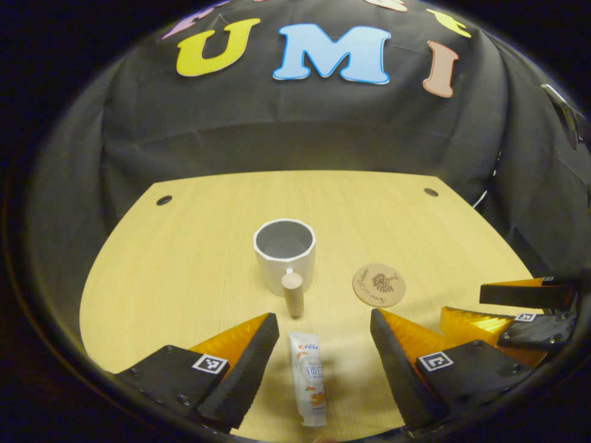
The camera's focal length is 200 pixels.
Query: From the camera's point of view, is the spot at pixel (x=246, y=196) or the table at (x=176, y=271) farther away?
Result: the spot at pixel (x=246, y=196)
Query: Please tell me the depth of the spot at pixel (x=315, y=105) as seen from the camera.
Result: about 0.460 meters
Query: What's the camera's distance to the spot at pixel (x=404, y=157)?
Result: about 0.549 meters
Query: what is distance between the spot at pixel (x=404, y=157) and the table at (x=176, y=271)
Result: about 0.721 meters
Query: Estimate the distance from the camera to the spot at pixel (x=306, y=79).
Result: about 0.405 meters
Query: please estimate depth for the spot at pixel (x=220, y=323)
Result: about 0.244 meters
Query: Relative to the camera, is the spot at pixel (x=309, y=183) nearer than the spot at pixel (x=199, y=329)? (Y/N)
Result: N
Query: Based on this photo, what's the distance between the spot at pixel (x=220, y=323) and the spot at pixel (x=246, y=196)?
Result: about 0.360 meters
